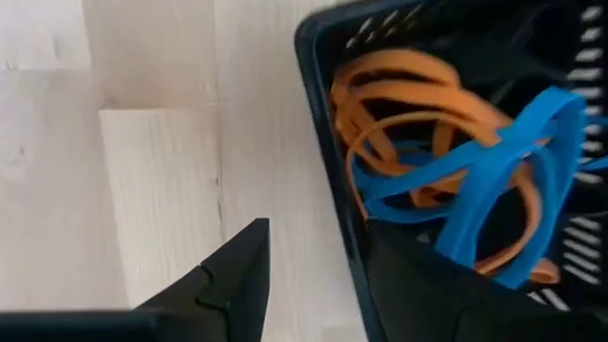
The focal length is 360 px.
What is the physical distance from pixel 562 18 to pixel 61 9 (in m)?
0.178

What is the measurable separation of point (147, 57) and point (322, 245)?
106mm

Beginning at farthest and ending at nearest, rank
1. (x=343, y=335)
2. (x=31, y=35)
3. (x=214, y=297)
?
(x=343, y=335) → (x=31, y=35) → (x=214, y=297)

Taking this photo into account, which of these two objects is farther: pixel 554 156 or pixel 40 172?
pixel 40 172

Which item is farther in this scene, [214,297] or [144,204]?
[144,204]

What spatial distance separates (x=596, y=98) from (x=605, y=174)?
0.094ft

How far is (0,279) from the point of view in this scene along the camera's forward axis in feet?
0.500

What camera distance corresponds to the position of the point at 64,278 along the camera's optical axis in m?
0.156

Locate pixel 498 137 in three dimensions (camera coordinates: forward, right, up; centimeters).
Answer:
(10.5, 5.5, 0.9)

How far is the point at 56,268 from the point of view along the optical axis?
0.154 metres

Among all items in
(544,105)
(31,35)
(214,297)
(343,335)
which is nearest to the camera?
(214,297)

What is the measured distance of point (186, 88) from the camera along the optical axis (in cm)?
13.9

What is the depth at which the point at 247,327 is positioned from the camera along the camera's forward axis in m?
0.072

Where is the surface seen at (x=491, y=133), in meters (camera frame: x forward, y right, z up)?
(0.106, 0.053, 0.011)

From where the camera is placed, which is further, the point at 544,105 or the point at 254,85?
the point at 254,85

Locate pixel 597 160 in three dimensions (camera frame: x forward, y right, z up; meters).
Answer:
(0.130, 0.102, 0.003)

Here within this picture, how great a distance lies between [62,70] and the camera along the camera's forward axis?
132 mm

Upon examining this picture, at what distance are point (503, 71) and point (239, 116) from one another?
0.308 feet

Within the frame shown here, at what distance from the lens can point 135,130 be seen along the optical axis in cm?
14.1

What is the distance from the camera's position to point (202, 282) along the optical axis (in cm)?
6.6

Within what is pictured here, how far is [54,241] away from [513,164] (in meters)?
0.174

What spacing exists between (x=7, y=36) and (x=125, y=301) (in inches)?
4.60

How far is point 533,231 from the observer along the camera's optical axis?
11.6 cm
